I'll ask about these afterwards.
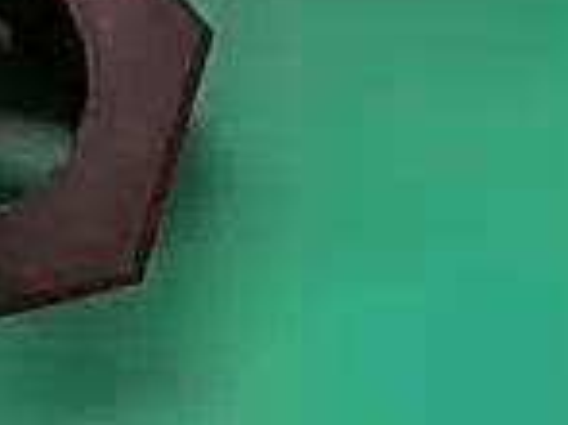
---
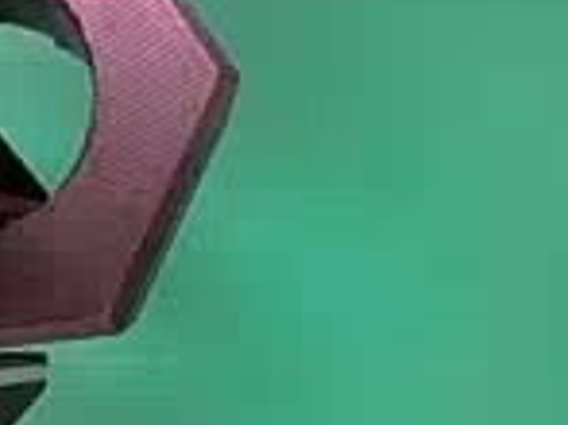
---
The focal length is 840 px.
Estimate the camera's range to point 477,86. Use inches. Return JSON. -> {"result_in": 14.6}
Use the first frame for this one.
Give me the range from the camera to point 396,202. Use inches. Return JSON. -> {"result_in": 10.5}
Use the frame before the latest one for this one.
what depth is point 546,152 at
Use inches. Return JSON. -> {"result_in": 10.9}
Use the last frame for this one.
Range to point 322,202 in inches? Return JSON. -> {"result_in": 14.0}
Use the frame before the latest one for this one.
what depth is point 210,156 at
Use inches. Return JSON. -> {"result_in": 10.2}
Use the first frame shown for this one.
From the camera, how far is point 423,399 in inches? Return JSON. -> {"result_in": 10.3}
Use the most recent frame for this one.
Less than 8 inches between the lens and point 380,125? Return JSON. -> {"result": false}
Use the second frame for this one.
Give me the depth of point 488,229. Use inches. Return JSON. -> {"result_in": 14.6}
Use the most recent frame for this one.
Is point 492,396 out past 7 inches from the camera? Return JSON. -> {"result": true}
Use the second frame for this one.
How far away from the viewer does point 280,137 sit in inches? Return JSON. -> {"result_in": 13.9}
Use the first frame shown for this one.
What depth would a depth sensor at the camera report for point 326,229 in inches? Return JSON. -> {"result_in": 10.3}
